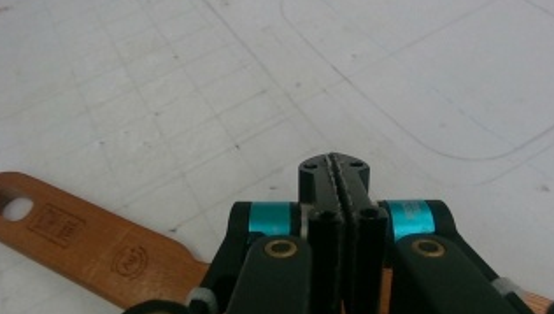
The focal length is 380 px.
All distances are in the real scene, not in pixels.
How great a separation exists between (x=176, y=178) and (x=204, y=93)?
4.2 cm

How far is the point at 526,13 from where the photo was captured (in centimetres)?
17.4

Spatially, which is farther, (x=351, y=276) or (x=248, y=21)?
(x=248, y=21)

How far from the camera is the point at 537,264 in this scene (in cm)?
11.0

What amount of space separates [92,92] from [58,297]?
0.094m

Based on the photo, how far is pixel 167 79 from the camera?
0.175m

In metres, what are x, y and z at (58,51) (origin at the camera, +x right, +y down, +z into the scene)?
(-0.111, -0.054, 0.200)

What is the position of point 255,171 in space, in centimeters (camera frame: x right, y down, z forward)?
(-0.8, 0.5, 14.2)

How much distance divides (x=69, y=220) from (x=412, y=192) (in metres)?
0.118

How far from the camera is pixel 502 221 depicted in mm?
120

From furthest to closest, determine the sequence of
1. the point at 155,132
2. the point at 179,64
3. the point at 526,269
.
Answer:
the point at 179,64 > the point at 155,132 > the point at 526,269

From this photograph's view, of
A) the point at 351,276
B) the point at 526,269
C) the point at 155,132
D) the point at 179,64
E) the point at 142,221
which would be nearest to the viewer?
the point at 351,276

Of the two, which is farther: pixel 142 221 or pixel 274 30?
pixel 274 30

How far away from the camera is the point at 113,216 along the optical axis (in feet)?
0.426

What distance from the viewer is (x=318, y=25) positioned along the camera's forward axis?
0.599ft

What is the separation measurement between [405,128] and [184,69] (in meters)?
0.101

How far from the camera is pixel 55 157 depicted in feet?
0.519

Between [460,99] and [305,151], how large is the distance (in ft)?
0.217

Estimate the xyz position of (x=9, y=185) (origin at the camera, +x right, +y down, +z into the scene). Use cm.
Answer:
(-10.0, 1.1, 14.5)

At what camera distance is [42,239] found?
127 millimetres

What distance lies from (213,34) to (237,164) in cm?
7.9

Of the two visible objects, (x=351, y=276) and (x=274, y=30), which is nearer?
(x=351, y=276)

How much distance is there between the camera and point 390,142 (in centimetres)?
14.2
